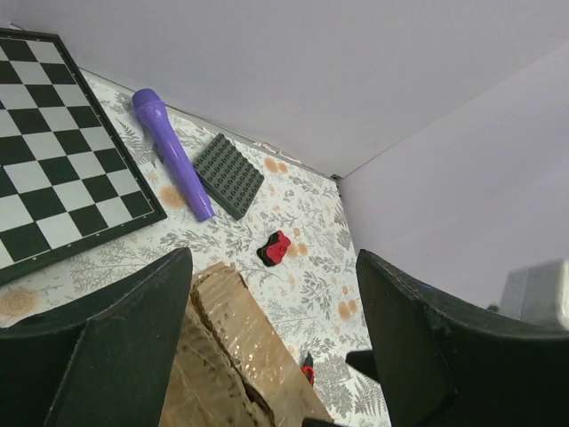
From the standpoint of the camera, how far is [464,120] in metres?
0.80

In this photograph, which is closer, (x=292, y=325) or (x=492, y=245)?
(x=292, y=325)

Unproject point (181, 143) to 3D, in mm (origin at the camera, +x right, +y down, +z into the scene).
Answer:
(-170, -130, 618)

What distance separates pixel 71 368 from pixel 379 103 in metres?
0.80

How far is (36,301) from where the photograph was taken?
1.198 ft

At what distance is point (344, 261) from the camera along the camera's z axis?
826 millimetres

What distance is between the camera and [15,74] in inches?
17.17

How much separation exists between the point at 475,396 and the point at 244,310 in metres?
0.22

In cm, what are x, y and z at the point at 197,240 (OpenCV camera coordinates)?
(-12.6, 3.8, 55.1)

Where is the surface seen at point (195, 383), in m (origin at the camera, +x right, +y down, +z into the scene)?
(-0.055, 0.111, 0.230)

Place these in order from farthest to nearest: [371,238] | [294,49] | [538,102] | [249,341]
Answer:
[371,238], [538,102], [294,49], [249,341]

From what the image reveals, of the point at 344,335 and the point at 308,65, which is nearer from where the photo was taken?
the point at 308,65

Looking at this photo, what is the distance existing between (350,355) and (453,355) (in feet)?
0.70

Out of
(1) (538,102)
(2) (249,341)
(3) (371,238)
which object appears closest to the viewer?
(2) (249,341)

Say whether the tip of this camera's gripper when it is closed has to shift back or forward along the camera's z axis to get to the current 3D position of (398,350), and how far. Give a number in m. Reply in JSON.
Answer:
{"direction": "back", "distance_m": 0.050}

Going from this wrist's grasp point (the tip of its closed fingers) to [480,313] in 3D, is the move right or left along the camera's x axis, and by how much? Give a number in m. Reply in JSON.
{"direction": "right", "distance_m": 0.050}

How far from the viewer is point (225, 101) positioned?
2.242ft

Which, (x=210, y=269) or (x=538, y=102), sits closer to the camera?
(x=210, y=269)

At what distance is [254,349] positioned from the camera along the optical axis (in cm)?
26.4

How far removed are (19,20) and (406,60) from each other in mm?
637

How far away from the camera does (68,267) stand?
402 mm

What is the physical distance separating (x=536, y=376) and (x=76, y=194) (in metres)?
0.47

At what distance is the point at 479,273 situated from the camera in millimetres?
715

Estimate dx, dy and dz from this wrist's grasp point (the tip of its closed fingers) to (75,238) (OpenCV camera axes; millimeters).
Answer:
(-233, 8, 252)

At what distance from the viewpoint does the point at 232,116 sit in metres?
0.72

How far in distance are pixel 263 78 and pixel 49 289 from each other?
0.49 metres

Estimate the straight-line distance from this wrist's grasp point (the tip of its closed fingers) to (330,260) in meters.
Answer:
0.65
